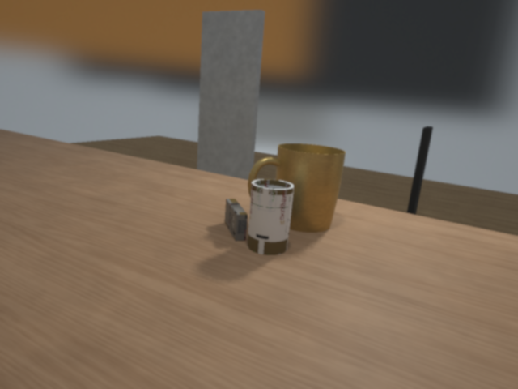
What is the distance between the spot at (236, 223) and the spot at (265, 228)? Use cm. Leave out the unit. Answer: 5
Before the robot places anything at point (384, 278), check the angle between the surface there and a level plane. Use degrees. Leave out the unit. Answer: 0
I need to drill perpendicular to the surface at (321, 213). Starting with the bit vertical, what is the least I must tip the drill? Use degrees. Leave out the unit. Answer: 84
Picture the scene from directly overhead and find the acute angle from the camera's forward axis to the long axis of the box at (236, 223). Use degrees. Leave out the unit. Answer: 17
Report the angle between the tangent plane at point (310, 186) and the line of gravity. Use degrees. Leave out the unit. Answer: 3
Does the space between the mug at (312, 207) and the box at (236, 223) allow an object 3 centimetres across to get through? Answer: no
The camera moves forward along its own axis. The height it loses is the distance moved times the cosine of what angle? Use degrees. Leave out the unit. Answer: 75
